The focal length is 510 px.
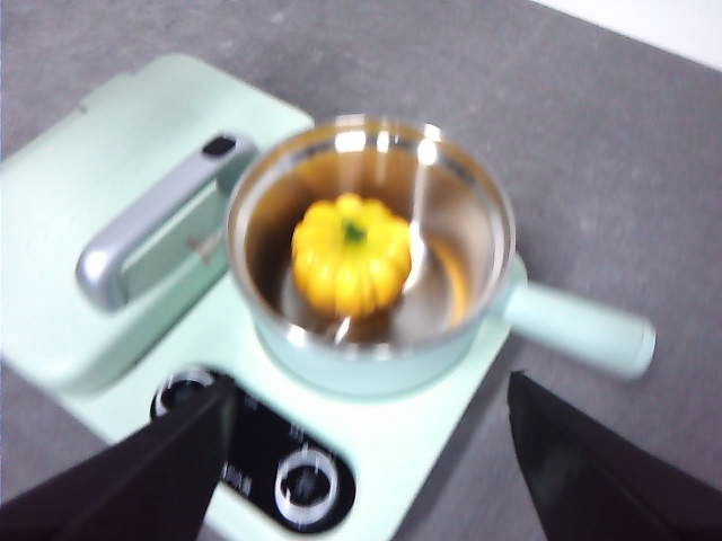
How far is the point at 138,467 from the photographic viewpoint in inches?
3.20

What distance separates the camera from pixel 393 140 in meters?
0.310

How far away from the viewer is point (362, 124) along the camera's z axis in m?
0.304

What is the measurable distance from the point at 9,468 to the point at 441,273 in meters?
0.316

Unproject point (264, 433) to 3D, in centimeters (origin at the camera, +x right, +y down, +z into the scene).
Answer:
(-6.1, 9.6, 29.7)

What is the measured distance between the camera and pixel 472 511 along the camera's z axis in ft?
1.095

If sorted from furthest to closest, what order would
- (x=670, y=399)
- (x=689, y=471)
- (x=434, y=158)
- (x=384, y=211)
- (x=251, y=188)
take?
(x=670, y=399)
(x=689, y=471)
(x=384, y=211)
(x=434, y=158)
(x=251, y=188)

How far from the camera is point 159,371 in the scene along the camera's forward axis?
0.317m

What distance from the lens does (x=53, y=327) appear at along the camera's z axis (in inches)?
11.59

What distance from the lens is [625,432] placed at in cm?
36.3

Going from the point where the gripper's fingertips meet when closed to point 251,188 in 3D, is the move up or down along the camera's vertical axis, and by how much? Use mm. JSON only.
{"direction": "up", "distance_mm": 74}

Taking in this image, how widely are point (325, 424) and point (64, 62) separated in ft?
1.638

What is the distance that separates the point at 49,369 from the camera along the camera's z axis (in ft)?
0.936

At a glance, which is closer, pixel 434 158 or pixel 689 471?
pixel 434 158

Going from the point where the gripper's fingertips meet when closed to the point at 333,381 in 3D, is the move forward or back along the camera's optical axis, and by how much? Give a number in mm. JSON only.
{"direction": "forward", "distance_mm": 158}

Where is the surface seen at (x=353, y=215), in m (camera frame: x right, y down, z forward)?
(-0.010, -0.033, 0.316)

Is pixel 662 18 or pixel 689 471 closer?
pixel 689 471

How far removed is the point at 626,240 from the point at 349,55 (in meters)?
0.348

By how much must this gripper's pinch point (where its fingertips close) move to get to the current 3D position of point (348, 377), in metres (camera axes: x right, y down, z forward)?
(-0.013, 0.028, 0.145)

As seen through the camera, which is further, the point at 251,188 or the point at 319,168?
the point at 319,168

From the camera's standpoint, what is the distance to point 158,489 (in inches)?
3.43

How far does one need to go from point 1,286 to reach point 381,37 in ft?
1.504

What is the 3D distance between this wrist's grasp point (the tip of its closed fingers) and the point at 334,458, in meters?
0.186

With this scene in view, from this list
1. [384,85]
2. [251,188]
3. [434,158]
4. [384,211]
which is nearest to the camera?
[251,188]

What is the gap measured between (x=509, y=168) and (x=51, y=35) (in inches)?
20.67

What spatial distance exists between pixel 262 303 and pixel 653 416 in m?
0.298

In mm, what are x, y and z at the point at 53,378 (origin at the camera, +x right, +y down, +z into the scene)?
(-176, 61, 285)
